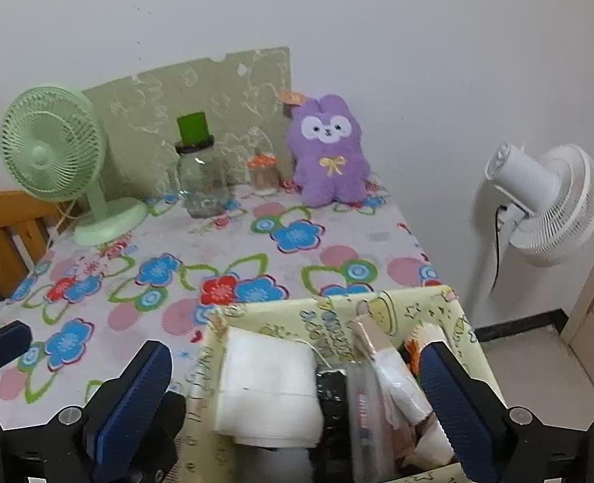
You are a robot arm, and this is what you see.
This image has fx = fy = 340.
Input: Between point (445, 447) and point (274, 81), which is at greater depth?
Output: Point (274, 81), it's more distant.
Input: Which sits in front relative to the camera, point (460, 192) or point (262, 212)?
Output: I'd say point (262, 212).
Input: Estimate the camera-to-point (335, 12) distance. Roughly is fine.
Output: 54cm, roughly.
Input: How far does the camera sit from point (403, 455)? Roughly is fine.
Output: Depth: 19cm.
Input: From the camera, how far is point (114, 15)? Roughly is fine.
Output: 50cm from the camera.
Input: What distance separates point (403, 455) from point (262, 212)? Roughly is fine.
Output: About 47cm, straight-line.
